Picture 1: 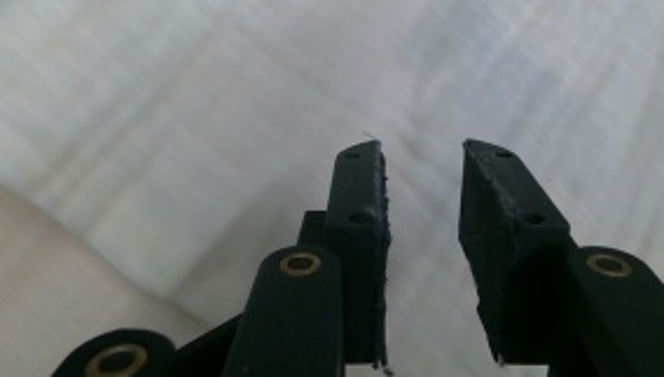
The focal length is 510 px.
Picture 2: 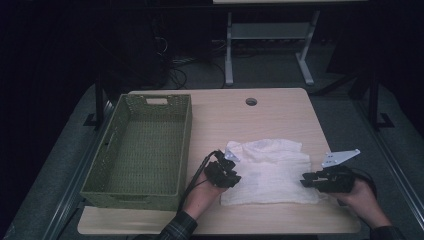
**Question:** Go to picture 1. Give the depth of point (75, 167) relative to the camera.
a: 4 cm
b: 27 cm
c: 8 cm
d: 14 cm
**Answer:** d

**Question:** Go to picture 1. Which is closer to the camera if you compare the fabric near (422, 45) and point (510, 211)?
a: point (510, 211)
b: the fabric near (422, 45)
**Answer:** a

